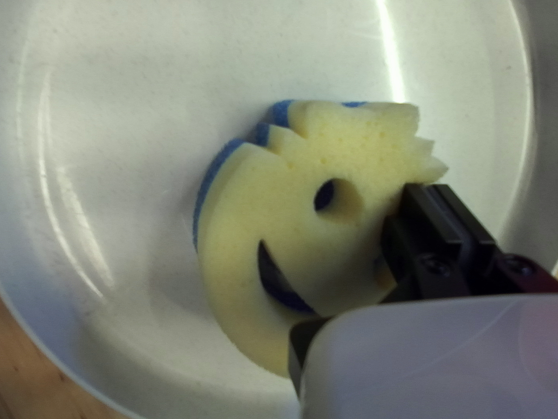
Comparing how far the white plate located at (119, 156) and the surface at (522, 284) are from the camera, the nearer is the surface at (522, 284).
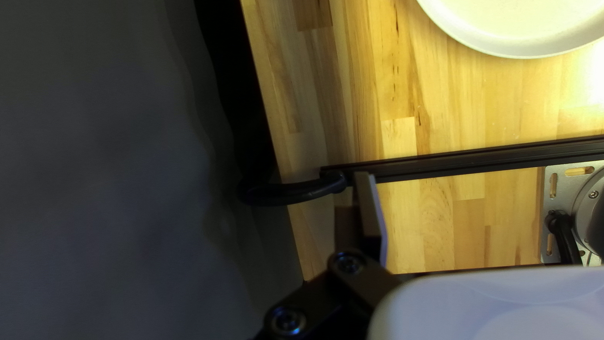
Comparing how far the black rail located at (502, 156) and the surface at (209, 132) are from the camera, the nearer is the black rail located at (502, 156).
